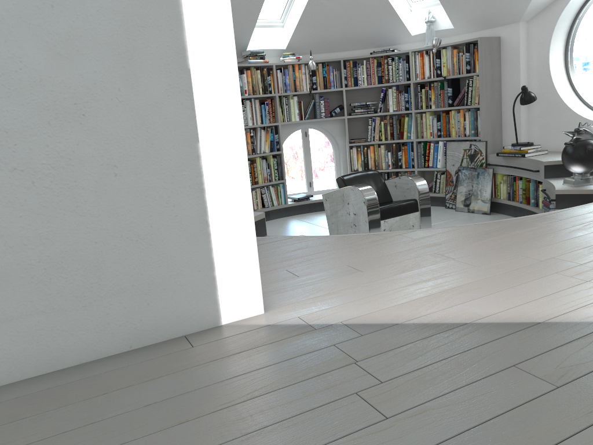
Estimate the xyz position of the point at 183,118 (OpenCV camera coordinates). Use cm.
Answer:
(-36, -28, 164)

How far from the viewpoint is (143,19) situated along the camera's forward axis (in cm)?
155

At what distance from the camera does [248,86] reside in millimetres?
6573

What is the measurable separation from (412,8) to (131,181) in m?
6.01

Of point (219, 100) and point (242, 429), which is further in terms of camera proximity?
point (219, 100)

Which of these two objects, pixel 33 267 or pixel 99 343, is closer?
pixel 33 267

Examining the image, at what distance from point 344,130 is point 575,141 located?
3417mm

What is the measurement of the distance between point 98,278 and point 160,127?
0.50 m

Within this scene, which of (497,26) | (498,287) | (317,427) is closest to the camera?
(317,427)

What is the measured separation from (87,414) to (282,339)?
0.60m

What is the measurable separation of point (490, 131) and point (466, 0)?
5.05ft

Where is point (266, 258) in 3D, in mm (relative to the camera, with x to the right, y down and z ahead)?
(-152, 255, 2569)

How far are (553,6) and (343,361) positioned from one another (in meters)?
5.56

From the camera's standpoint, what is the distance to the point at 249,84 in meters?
6.57

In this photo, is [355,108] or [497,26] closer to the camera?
[497,26]

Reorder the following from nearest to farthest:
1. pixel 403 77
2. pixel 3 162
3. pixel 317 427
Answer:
pixel 317 427 < pixel 3 162 < pixel 403 77

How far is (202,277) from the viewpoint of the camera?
1.73 m

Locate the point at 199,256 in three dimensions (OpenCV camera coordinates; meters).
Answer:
(-0.32, 0.17, 1.72)

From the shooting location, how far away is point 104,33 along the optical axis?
4.93ft

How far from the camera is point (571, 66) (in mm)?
20545

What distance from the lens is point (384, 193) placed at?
17.8ft

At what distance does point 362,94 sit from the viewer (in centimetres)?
724

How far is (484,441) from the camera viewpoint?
106cm
